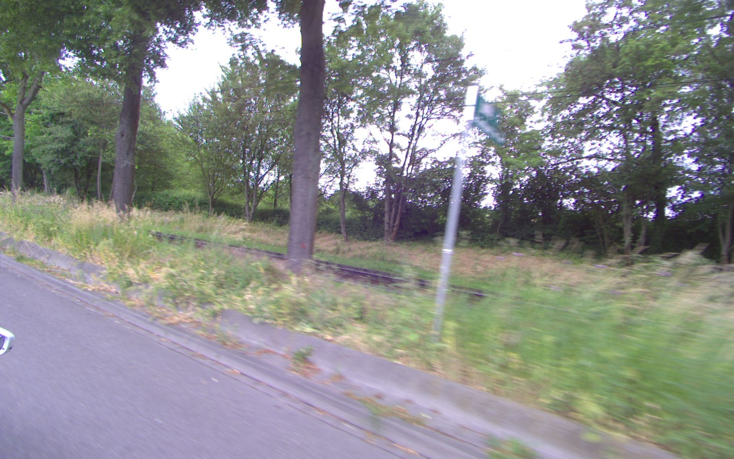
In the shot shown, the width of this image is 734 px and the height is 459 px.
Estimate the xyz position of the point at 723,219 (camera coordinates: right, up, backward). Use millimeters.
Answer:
(13597, 736, -14450)

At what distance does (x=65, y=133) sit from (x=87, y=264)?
38.3m

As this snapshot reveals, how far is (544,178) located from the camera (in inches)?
795

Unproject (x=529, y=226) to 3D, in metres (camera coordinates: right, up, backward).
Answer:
(8.86, 0.71, -20.74)

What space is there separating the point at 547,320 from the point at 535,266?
1607cm

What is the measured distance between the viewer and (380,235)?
2393 centimetres

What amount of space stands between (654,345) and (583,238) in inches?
746

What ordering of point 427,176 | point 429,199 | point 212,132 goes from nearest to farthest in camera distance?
point 427,176
point 429,199
point 212,132

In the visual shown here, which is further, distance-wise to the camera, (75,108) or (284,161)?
(75,108)

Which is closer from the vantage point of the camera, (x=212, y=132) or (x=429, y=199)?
(x=429, y=199)

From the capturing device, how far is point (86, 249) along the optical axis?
7.54 m

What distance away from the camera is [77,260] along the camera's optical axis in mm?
7304

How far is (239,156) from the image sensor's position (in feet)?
88.2

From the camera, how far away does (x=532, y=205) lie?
2245 cm

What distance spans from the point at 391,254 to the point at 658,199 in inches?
504

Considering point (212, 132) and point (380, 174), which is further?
point (212, 132)

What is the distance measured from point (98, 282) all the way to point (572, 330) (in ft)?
22.3

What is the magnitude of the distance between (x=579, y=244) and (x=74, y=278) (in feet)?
68.4

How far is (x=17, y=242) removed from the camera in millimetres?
8826

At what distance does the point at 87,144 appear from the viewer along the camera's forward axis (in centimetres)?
3744

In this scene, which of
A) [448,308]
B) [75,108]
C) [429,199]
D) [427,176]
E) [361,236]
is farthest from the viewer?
[75,108]

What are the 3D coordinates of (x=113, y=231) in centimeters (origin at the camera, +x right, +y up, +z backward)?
(-568, 18, -841)

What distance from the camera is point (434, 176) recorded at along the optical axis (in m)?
20.6
